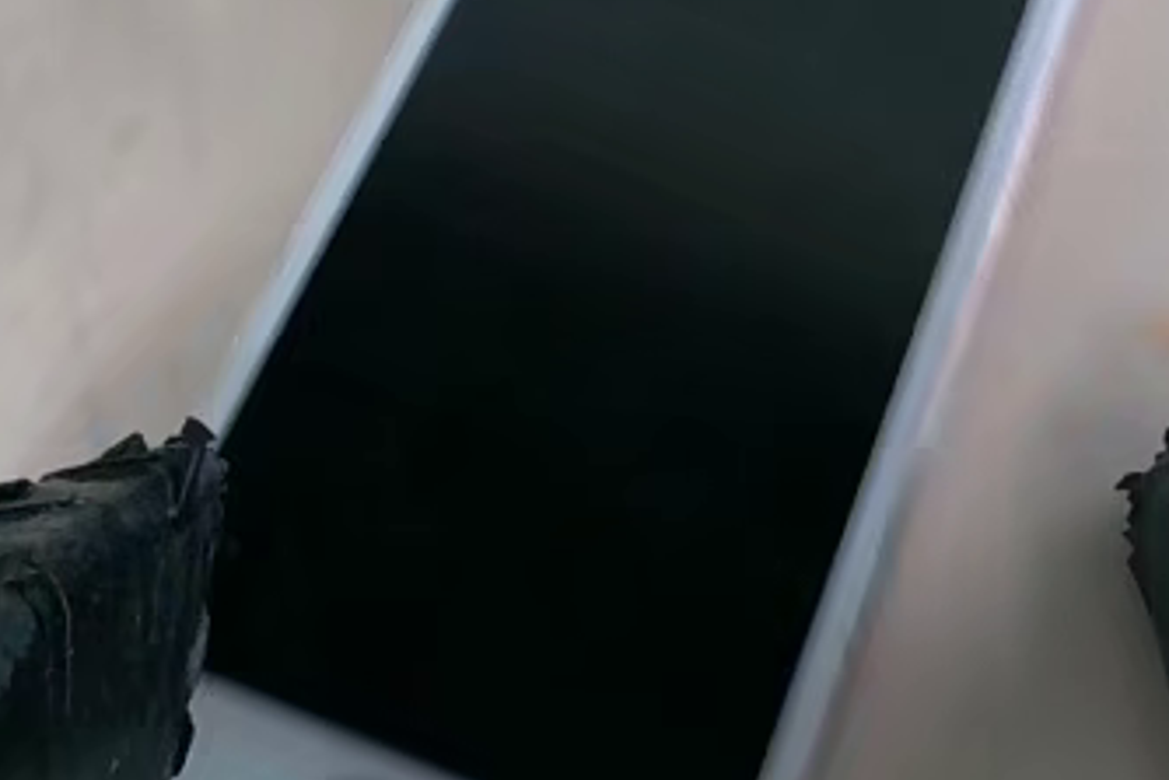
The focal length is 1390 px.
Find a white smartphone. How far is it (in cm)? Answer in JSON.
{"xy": [568, 505], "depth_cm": 10.3}
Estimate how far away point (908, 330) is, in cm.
10.6
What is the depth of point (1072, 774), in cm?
9.5
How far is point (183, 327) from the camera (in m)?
0.124
